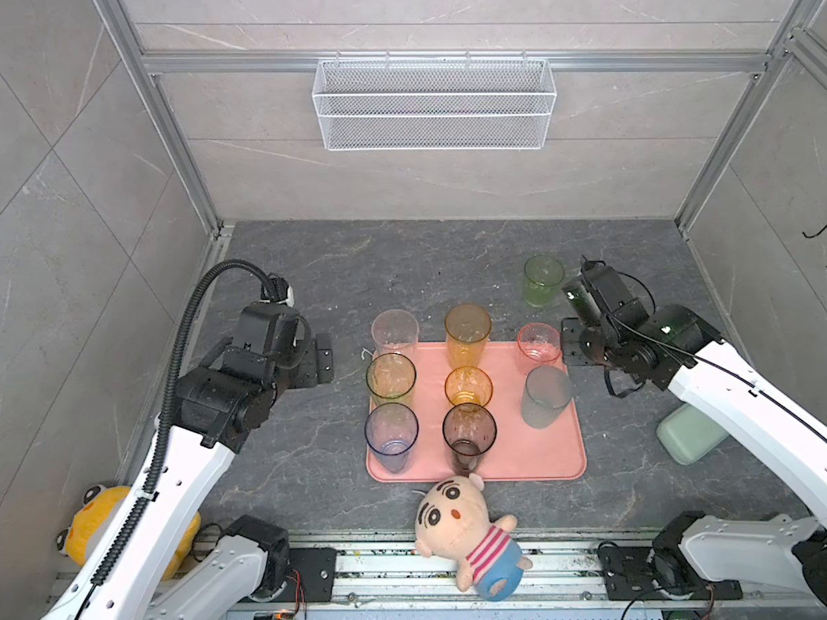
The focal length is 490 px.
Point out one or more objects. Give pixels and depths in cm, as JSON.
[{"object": "short yellow glass", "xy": [465, 383], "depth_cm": 91.0}, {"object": "tall yellow glass", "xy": [466, 339], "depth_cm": 85.4}, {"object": "dark grey glass", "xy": [467, 439], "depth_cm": 86.6}, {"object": "tall blue glass", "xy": [393, 438], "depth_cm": 85.7}, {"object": "boy plush doll", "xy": [454, 509], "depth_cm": 72.8}, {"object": "short green glass", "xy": [539, 287], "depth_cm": 101.5}]
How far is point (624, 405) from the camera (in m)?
0.93
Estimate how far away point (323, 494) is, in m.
0.83
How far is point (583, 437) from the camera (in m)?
0.88
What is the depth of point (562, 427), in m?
0.90
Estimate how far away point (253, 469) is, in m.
0.86
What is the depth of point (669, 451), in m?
0.85
